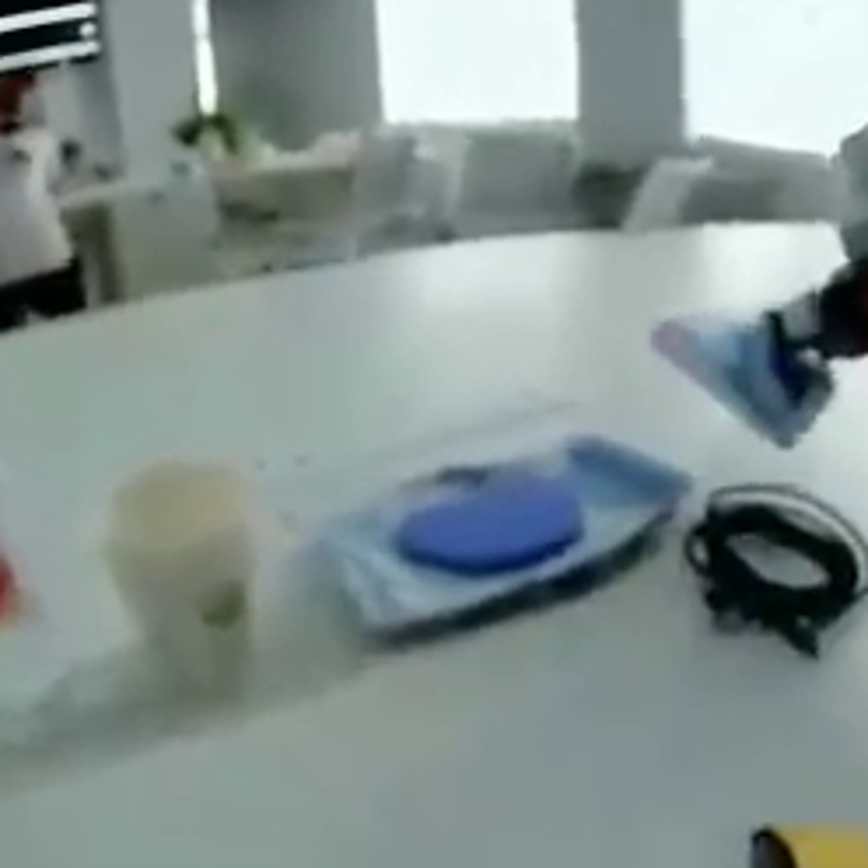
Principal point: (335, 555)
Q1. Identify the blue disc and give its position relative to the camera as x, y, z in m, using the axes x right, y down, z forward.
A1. [0.083, 0.001, 0.398]

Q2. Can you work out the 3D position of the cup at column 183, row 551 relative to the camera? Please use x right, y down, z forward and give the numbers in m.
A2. [-0.061, 0.010, 0.285]

